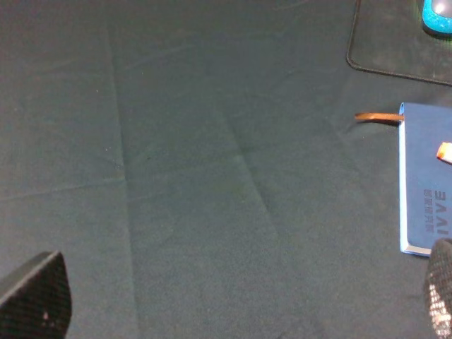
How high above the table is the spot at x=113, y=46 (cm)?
0.0
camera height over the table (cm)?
34.6
